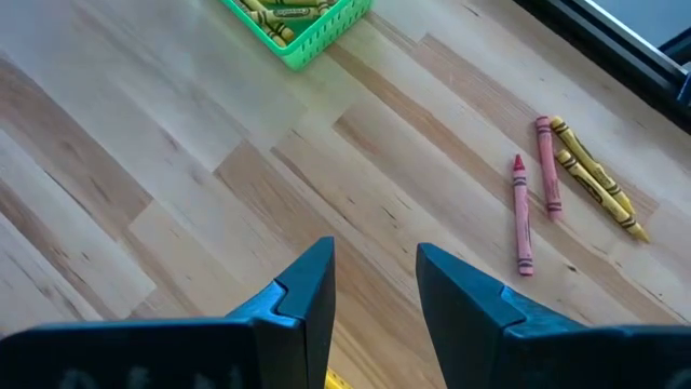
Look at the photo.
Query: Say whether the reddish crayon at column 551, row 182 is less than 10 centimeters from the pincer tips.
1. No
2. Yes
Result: 1
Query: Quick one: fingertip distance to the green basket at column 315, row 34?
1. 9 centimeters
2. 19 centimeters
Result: 2
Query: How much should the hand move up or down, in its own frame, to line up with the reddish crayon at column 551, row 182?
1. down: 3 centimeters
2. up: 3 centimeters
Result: 1
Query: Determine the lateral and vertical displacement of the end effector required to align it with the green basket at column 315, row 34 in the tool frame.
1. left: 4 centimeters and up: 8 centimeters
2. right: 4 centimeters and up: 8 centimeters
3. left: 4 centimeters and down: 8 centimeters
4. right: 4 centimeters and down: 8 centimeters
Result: 1
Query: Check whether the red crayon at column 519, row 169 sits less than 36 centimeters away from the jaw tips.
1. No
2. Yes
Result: 2
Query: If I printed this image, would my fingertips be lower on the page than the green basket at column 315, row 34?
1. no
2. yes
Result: 2
